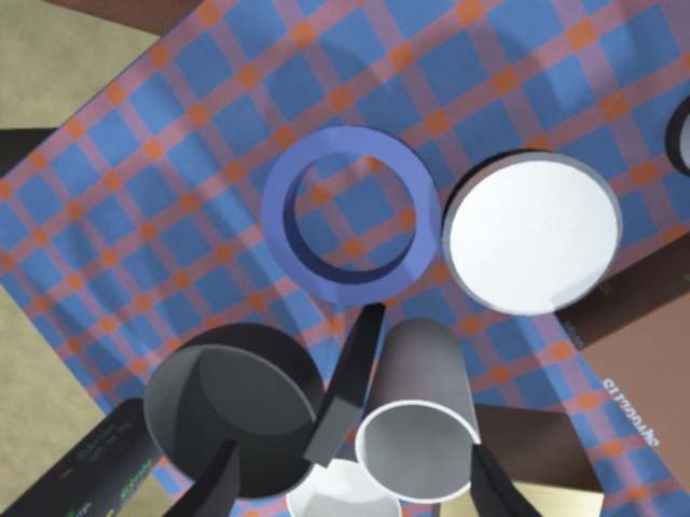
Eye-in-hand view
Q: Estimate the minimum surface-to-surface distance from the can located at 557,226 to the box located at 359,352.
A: around 5.0cm
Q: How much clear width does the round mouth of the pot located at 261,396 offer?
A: around 10.9cm
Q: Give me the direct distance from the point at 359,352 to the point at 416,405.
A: around 8.1cm
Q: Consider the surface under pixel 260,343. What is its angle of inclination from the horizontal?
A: around 87 degrees
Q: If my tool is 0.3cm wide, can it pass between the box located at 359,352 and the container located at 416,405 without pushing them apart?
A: yep
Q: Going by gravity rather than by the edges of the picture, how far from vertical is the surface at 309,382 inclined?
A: around 4 degrees
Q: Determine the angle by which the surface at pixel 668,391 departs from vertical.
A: around 90 degrees
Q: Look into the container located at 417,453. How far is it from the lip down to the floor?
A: around 8.5cm
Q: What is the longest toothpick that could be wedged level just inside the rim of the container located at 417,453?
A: around 5.4cm
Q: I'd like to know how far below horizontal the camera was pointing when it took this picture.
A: around 69 degrees
